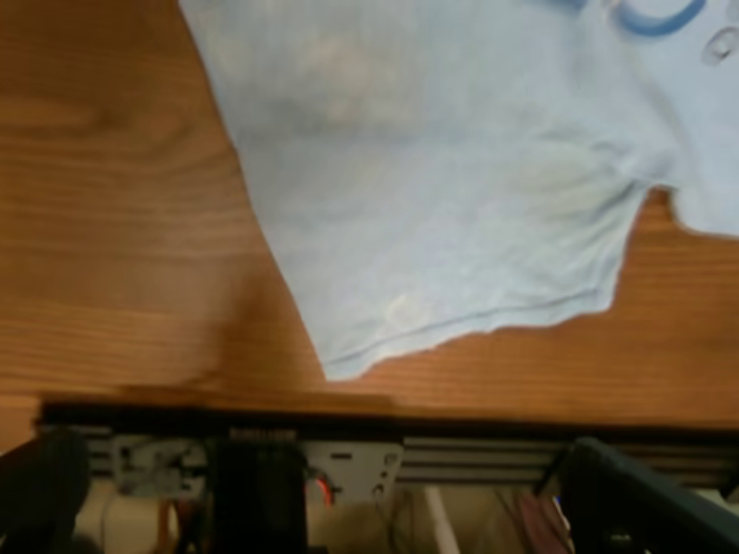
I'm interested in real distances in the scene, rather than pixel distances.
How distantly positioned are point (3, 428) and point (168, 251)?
0.196 metres

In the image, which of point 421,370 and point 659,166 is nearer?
point 659,166

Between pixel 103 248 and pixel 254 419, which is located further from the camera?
pixel 254 419

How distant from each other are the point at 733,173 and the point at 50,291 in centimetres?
39.3

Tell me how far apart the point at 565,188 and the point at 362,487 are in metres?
0.252

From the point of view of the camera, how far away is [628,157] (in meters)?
0.281

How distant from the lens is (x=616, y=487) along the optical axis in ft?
0.268

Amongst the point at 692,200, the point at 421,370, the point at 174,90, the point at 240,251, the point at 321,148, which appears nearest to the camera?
the point at 174,90

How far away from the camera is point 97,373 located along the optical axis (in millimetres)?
311

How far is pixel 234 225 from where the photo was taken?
0.268 meters

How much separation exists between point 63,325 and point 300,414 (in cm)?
16.9

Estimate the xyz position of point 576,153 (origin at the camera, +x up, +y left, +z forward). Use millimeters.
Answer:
(66, -109, 275)

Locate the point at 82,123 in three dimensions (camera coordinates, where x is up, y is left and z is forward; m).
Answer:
(0.073, 0.136, 0.226)

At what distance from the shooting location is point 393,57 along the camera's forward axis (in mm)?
233

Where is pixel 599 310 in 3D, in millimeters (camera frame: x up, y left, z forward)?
(-22, -149, 338)

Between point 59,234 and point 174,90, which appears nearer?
point 174,90

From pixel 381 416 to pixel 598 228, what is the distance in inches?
7.68

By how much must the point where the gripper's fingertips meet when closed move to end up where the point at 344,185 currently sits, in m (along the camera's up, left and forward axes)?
(0.083, 0.005, 0.171)

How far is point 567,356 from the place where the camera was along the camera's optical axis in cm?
36.6

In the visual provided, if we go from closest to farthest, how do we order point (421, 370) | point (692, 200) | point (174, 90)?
point (174, 90)
point (692, 200)
point (421, 370)

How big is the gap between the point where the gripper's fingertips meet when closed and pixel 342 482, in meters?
0.298

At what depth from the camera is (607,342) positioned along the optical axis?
36.3cm

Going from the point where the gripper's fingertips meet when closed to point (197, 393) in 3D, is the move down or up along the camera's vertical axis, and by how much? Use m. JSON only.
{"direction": "down", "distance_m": 0.046}

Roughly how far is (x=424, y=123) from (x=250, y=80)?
0.287 feet

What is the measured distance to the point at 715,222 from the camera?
1.033ft

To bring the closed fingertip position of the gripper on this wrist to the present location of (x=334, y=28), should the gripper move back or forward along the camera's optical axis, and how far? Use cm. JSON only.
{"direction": "forward", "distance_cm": 12.5}

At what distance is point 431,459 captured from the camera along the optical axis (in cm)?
38.3
